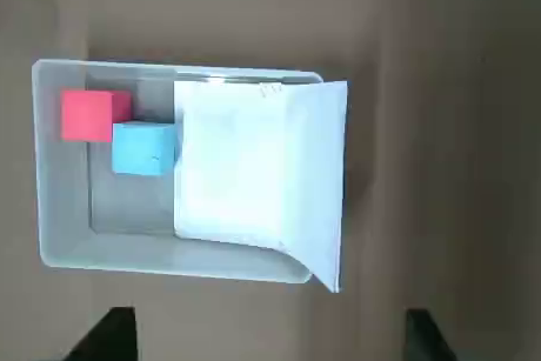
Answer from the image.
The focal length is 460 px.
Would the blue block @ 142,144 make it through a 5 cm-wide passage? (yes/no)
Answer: no
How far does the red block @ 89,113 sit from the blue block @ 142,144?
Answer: about 7.2 cm
